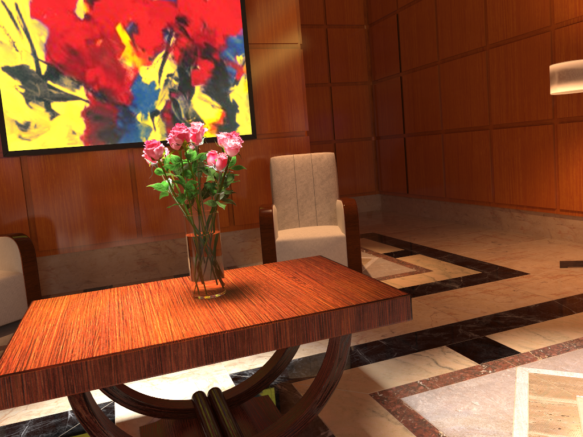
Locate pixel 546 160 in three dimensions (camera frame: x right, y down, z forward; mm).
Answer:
(2298, -344, 4550)

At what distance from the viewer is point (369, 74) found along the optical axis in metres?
7.33

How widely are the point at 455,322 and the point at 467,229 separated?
2900 millimetres

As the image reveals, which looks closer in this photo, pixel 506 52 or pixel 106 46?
pixel 106 46

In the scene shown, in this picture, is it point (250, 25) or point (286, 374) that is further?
point (250, 25)

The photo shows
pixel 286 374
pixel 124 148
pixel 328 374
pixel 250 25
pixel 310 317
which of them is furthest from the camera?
pixel 250 25

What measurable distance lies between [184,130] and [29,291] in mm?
2424

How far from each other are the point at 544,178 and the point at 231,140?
12.8 ft

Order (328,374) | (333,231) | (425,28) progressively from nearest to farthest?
(328,374)
(333,231)
(425,28)

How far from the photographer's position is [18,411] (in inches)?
84.4

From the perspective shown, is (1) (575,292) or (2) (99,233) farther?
(2) (99,233)

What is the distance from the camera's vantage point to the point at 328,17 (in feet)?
23.1

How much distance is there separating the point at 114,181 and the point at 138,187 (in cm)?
19

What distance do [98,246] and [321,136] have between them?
12.4 ft

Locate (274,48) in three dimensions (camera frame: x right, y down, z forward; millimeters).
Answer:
(-152, -1360, 4565)

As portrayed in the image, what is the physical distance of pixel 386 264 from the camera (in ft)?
13.7

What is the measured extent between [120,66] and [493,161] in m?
3.71

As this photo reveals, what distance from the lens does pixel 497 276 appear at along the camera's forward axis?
3566 millimetres

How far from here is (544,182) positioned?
460cm

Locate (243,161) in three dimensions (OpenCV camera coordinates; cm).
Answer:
(-43, -33, 451)

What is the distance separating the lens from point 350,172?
24.0ft

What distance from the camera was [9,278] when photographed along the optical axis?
10.6 ft

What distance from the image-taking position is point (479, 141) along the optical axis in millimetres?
5339
